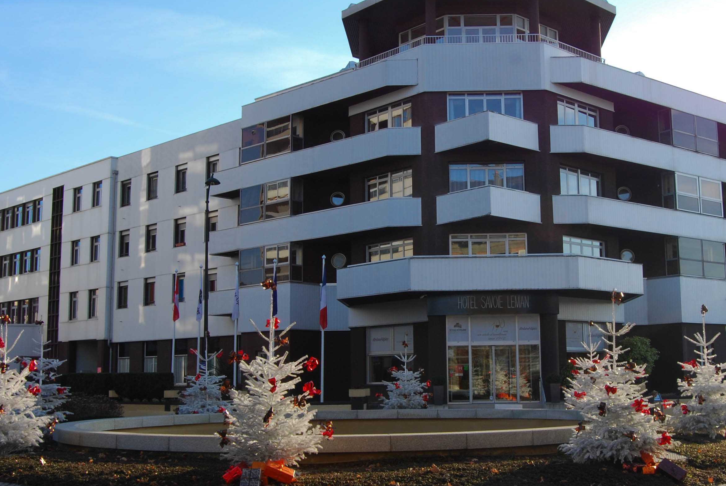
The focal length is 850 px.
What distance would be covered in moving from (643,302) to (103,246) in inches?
1361

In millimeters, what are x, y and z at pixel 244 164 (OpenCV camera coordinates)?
(-6099, -4078, 44677)

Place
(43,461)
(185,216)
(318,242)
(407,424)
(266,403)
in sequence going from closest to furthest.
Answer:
(266,403) < (43,461) < (407,424) < (318,242) < (185,216)

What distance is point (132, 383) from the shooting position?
46.7 metres

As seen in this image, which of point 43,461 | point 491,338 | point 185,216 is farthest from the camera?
point 185,216

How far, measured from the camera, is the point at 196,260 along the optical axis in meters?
49.5

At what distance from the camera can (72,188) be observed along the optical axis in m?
59.9

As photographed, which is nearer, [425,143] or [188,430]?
[188,430]

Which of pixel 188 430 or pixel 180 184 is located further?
pixel 180 184

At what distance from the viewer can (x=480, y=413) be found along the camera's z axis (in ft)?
57.9

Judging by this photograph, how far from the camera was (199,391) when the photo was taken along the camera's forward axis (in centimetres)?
2671

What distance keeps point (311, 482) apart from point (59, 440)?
6.25 meters

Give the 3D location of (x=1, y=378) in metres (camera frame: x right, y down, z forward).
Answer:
(-5.99, 2.25, 14.56)

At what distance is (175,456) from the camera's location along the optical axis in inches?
513

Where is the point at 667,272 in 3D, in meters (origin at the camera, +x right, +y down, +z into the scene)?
(14.90, 1.45, 40.47)

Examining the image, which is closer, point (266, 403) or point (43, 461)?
point (266, 403)

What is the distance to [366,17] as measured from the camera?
4203 cm

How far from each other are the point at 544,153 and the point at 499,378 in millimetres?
9917

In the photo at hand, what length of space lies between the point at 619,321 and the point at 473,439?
87.4ft

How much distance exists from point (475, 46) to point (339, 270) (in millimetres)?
11567

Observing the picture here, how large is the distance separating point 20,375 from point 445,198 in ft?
76.7

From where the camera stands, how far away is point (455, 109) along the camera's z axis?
36942 millimetres

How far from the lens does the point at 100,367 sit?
53.3 metres
